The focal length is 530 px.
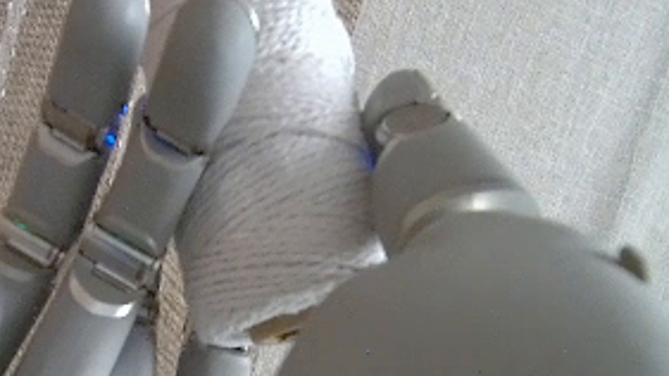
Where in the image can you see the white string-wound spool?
(253, 96)

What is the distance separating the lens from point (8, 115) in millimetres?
361

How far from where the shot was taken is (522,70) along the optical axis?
0.582 meters

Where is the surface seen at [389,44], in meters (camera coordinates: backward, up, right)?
(-0.519, 0.109, 0.036)

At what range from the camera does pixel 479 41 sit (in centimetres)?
56.1

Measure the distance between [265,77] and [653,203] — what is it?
24.44 inches

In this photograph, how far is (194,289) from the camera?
10.8cm

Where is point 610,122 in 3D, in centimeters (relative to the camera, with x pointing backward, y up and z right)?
(-62.8, 4.7, 24.0)

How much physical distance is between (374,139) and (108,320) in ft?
0.206

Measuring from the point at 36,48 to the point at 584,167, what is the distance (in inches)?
20.05

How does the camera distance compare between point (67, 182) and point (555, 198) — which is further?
point (555, 198)

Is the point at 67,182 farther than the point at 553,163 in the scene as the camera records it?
No

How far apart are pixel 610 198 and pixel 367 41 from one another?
0.946 feet

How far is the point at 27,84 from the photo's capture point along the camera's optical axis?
370 millimetres

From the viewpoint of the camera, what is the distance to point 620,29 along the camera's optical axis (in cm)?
63.3

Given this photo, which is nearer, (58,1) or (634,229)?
(58,1)

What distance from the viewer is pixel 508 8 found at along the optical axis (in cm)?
57.6

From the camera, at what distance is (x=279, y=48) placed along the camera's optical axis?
4.70 inches
